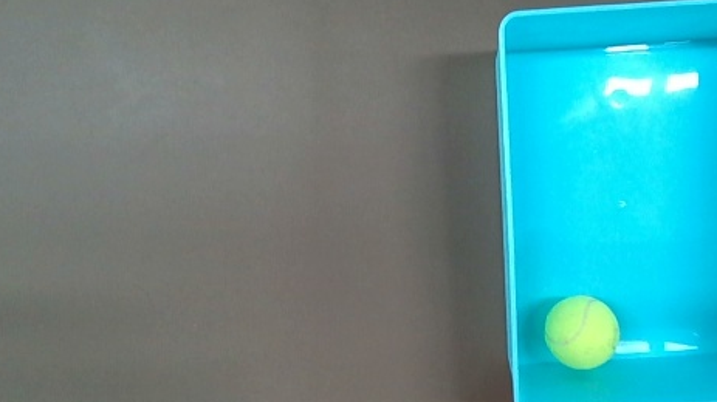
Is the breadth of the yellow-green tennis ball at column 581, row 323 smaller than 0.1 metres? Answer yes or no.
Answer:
Yes
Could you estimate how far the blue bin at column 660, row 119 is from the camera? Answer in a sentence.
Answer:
Judging by eye, the blue bin at column 660, row 119 is 0.554 metres from the camera.
